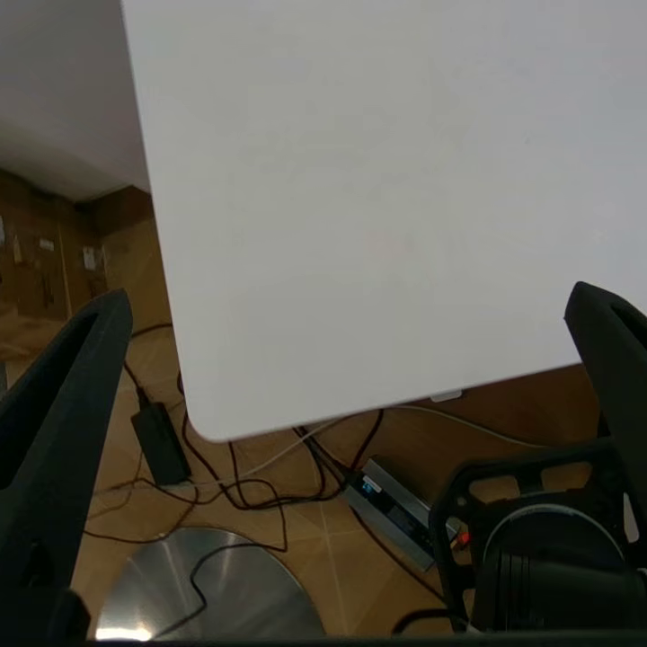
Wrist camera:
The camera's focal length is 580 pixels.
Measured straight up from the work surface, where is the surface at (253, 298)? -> Roughly 0.000 m
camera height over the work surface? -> Roughly 0.440 m
